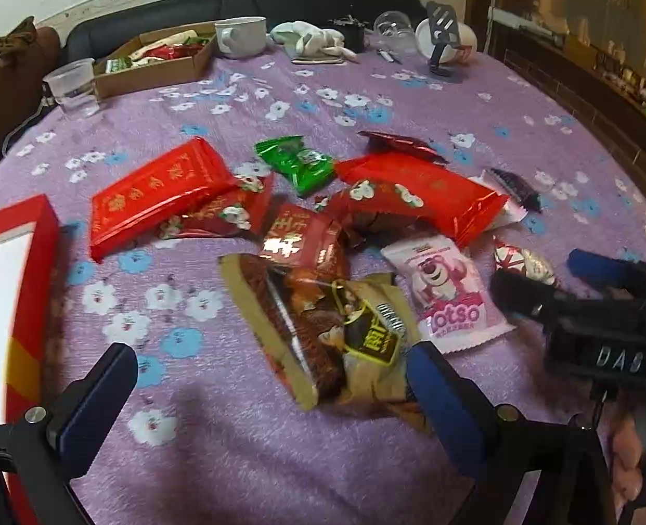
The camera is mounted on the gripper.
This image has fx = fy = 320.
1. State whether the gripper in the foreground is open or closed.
The gripper is open, with its jaws spread wide apart.
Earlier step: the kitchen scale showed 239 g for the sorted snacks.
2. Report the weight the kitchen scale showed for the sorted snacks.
239 g
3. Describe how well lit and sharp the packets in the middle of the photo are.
The packets are evenly lit and reasonably sharp.
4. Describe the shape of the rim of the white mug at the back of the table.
The rim of the mug is round.
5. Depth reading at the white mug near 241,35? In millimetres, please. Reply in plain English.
From the viewpoint of this photo, the white mug near 241,35 is 394mm away.
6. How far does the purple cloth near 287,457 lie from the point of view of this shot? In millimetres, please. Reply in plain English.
The purple cloth near 287,457 appears at a camera distance of 112mm.
